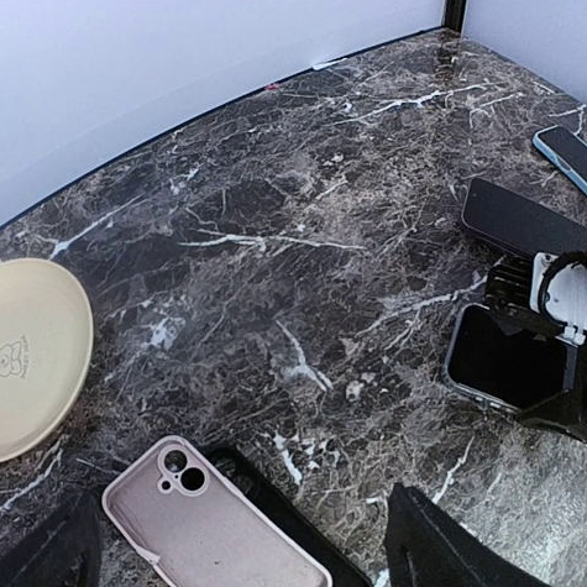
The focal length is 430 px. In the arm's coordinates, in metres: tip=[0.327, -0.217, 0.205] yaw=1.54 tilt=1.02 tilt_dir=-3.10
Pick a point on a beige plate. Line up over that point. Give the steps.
Beige plate: at (4, 357)
Where the gripper would land: (275, 535)
Offset right in the image ~ -0.239 m
Offset up in the image ~ 0.140 m
Image right, in the arm's axes = (cos(yaw), sin(yaw)) = (cos(1.54), sin(1.54)) = (0.031, 1.000)
Image up, in the arm's axes = (-sin(yaw), cos(yaw)) = (-1.000, 0.031)
Move = offset right * image right + offset up * image up = -0.239 * (0.031, 1.000) + 0.140 * (-1.000, 0.031) = (-0.147, -0.235) m
Target = tip + move = (0.327, -0.217) + (-0.147, -0.235) = (0.180, -0.452) m
Length of the move = sqrt((-0.147)**2 + (-0.235)**2) = 0.277 m
Lined up to begin with (within 0.02 m)? 0.277 >= 0.02, so no
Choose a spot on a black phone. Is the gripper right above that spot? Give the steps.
Black phone: at (504, 219)
Where the gripper would land: (275, 535)
Offset right in the image ~ 0.233 m
Offset up in the image ~ 0.240 m
Image right, in the arm's axes = (cos(yaw), sin(yaw)) = (cos(1.54), sin(1.54)) = (0.031, 1.000)
Image up, in the arm's axes = (-sin(yaw), cos(yaw)) = (-1.000, 0.031)
Move = offset right * image right + offset up * image up = 0.233 * (0.031, 1.000) + 0.240 * (-1.000, 0.031) = (-0.233, 0.240) m
Target = tip + move = (0.327, -0.217) + (-0.233, 0.240) = (0.094, 0.023) m
Length of the move = sqrt((-0.233)**2 + 0.240**2) = 0.334 m
Lined up (within 0.02 m)? 0.334 >= 0.02, so no
